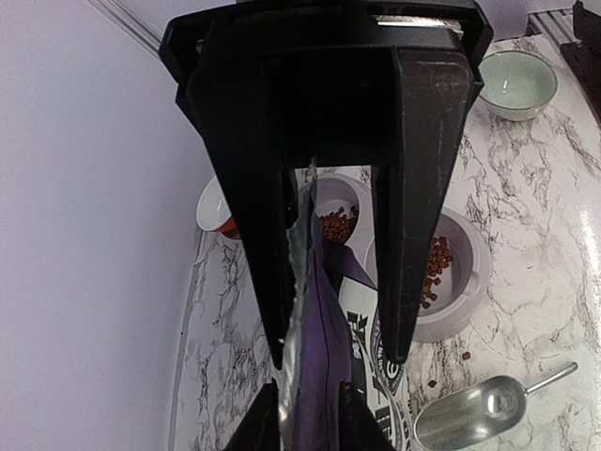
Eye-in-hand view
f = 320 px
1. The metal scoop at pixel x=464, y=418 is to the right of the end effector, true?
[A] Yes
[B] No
A
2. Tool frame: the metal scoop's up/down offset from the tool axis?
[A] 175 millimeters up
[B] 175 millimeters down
B
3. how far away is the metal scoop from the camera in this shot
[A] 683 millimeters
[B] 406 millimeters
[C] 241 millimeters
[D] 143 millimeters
C
